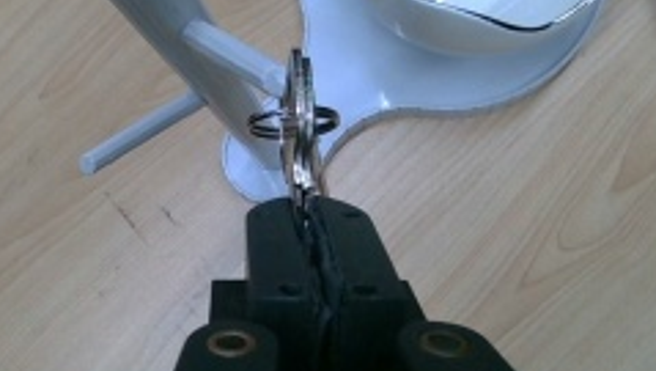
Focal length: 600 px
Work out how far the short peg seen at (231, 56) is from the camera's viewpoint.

Roughly 125 mm.

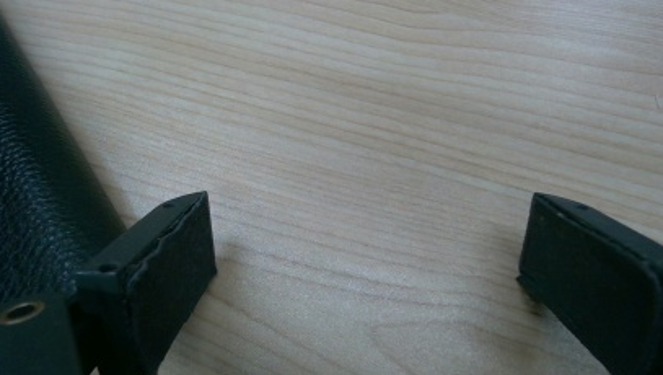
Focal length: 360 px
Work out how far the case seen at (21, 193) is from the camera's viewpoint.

Roughly 82 mm.

